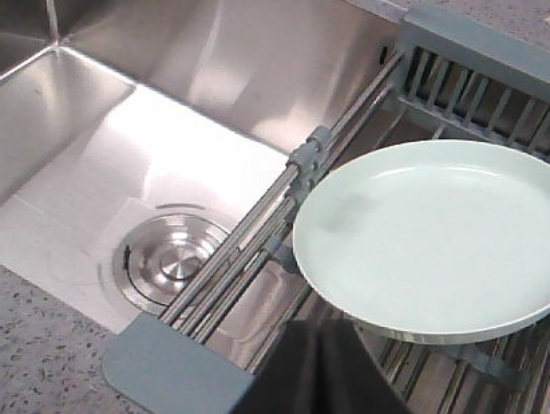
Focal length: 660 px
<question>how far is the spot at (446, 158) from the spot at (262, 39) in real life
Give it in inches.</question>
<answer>8.7 in.</answer>
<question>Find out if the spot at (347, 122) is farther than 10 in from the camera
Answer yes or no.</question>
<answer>Yes.</answer>
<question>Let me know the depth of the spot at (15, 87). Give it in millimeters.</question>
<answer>693 mm.</answer>
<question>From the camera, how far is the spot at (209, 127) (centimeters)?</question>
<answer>68.3 cm.</answer>
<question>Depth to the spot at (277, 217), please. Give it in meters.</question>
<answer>0.403 m.</answer>
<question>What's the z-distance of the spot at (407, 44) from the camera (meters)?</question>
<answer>0.514 m.</answer>
